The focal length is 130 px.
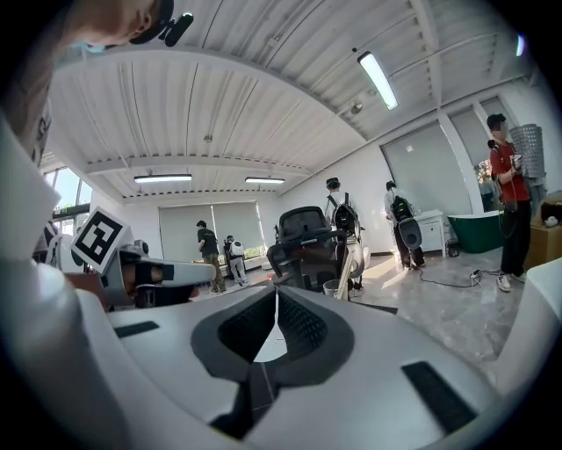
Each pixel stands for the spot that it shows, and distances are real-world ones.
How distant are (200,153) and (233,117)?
3.488 feet

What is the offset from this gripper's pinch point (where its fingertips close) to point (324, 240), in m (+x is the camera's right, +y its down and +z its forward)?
(0.263, 0.050, 0.655)

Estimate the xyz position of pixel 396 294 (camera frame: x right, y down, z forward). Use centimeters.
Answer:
(145.0, 90.5, 123.2)

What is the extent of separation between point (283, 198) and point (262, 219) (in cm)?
125.1

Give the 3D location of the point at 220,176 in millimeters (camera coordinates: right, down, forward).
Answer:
(-1644, -1275, 3308)

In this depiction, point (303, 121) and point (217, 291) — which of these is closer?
point (303, 121)

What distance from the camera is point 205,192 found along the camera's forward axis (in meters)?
3.94

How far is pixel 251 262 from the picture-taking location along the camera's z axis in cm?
421.1

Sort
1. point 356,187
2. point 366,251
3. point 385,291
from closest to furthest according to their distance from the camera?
1. point 385,291
2. point 366,251
3. point 356,187

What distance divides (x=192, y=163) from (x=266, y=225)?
10.500 feet

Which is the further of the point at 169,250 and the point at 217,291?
the point at 169,250

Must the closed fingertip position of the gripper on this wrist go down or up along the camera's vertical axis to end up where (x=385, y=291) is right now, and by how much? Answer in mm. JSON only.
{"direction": "down", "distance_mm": 875}

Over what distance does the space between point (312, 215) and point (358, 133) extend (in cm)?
278.8

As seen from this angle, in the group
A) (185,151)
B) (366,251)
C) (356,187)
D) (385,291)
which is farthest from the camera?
(356,187)

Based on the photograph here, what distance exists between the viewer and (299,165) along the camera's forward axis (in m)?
3.72

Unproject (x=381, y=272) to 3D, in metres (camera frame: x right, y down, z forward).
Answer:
(1.809, 0.884, 1.979)

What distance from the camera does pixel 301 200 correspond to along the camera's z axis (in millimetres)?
4648

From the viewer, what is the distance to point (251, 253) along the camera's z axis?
441.4 cm

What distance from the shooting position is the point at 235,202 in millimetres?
4442

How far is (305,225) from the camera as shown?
739 millimetres

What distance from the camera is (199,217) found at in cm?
380.7

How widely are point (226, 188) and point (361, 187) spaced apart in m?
4.05

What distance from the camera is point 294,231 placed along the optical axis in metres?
0.80

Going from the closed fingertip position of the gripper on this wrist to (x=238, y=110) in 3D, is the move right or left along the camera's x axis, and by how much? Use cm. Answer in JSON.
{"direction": "left", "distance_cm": 61.7}

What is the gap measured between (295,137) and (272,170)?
3.550ft

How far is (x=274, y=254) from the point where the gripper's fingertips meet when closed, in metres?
0.69
